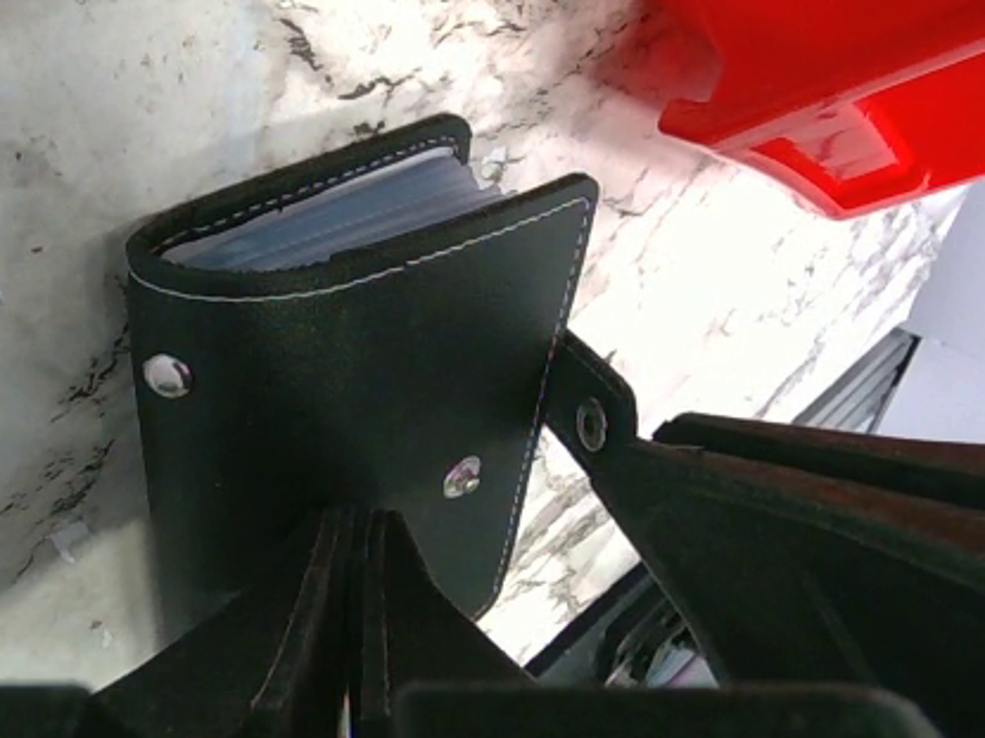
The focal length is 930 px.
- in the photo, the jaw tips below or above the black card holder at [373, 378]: below
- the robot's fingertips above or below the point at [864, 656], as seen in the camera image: above
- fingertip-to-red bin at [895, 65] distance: 4 inches
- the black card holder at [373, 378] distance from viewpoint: 5 inches
